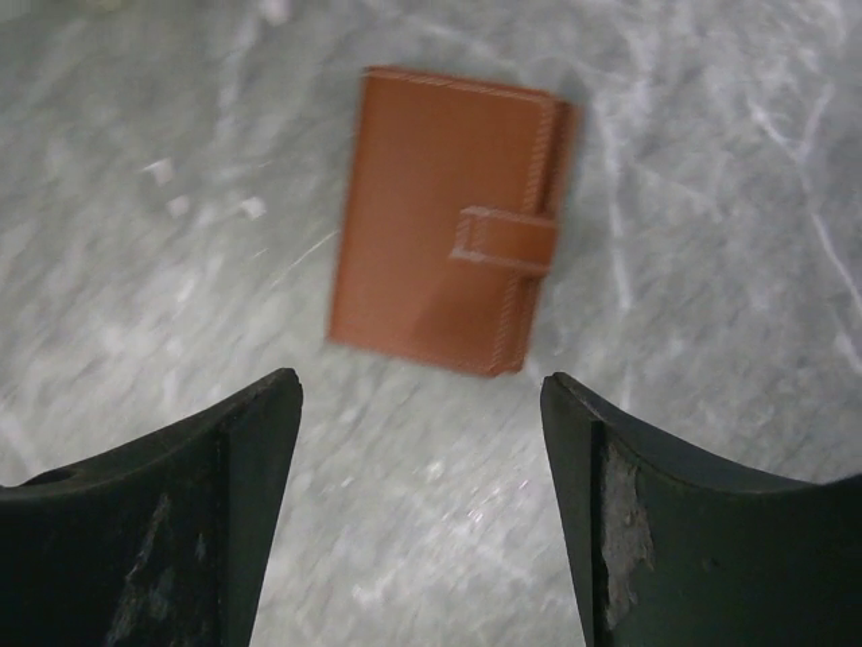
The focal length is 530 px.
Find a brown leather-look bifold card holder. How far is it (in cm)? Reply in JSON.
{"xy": [459, 182], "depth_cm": 18.7}
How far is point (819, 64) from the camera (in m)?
0.191
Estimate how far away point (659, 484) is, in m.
0.071
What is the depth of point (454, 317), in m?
0.197
